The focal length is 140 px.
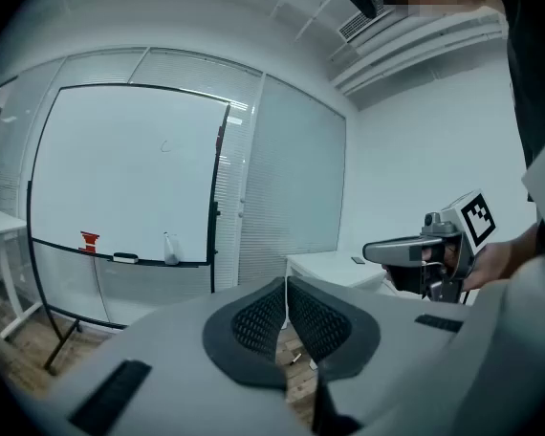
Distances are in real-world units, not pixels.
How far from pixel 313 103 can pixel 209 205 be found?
5.005 ft

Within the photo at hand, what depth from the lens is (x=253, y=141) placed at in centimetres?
106.6

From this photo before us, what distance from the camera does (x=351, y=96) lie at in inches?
60.34

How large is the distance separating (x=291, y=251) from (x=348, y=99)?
2.160 metres

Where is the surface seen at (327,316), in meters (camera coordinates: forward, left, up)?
(0.065, -0.028, -0.052)

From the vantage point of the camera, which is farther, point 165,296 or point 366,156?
point 366,156

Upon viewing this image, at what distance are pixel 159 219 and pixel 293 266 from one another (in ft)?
3.194

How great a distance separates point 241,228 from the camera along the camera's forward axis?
1.075 meters

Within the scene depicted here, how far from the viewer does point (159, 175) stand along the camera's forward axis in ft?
1.932

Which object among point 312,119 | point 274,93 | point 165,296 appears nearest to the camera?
point 165,296

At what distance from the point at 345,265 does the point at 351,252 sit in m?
0.441

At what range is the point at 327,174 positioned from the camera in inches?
55.29

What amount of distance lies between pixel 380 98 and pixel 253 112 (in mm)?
1650

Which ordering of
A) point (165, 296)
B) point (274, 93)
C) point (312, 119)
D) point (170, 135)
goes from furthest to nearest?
1. point (312, 119)
2. point (274, 93)
3. point (165, 296)
4. point (170, 135)

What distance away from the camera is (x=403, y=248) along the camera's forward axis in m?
0.139

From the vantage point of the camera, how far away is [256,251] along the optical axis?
114.7cm

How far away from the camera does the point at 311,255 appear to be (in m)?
1.292

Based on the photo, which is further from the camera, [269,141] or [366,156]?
[366,156]

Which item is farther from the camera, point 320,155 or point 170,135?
point 320,155

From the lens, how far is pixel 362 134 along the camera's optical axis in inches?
57.10

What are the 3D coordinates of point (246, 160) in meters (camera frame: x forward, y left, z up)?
(1.052, 0.206, 0.443)

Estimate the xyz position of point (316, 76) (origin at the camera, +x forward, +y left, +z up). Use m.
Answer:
(1.270, -0.528, 1.765)

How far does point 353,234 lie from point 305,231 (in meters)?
0.617
